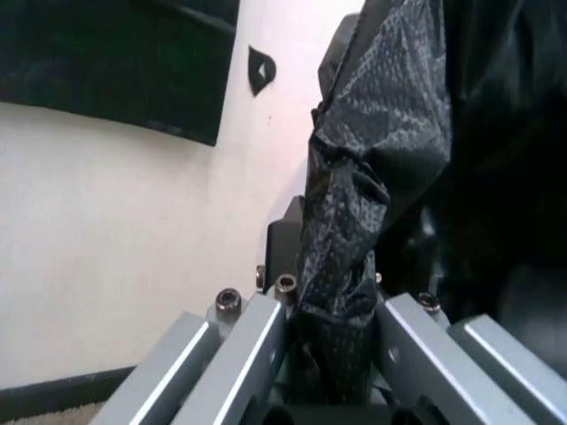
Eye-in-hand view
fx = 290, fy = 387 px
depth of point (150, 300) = 49 cm
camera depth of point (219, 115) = 38 cm
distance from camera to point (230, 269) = 54 cm
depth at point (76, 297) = 43 cm
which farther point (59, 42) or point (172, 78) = Point (172, 78)
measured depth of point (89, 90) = 32 cm
